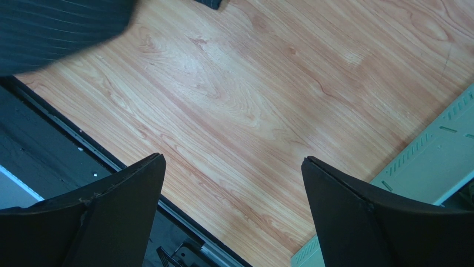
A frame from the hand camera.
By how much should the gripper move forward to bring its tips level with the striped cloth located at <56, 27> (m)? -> 0.208 metres.
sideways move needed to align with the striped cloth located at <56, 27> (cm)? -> 22.3 centimetres left.
